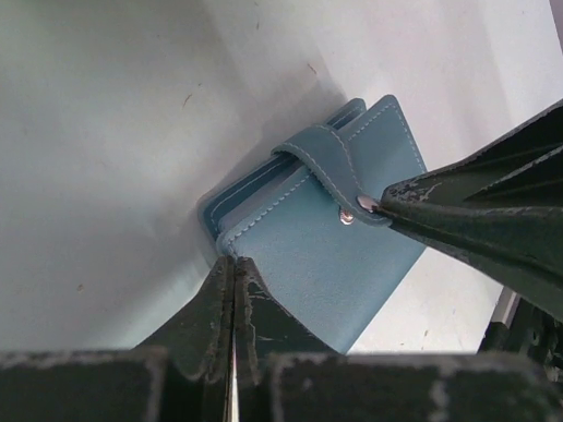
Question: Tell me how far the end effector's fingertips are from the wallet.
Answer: 2.8 cm

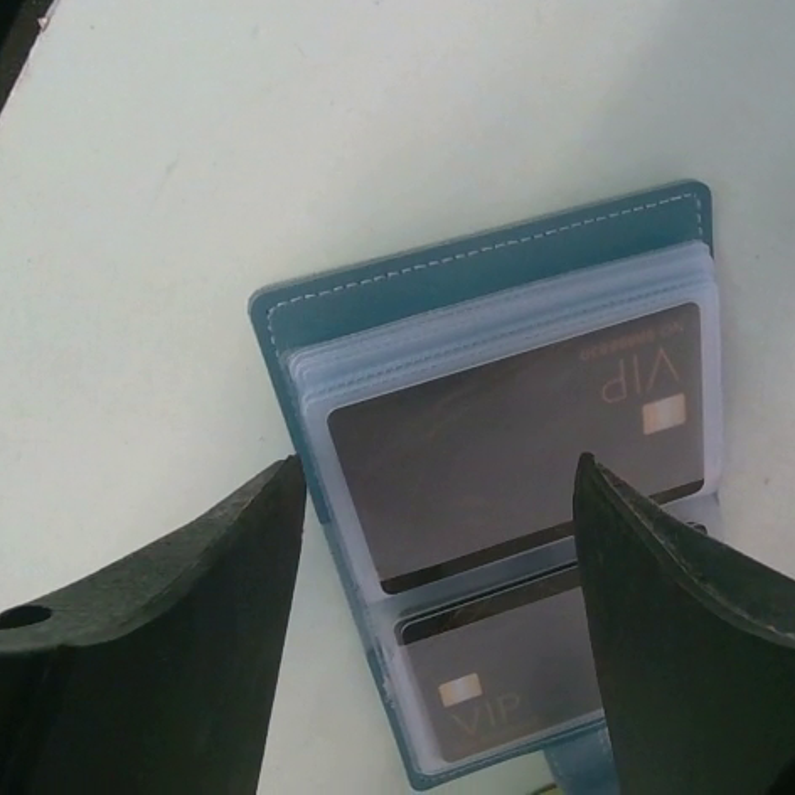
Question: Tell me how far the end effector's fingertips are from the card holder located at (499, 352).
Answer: 2.9 cm

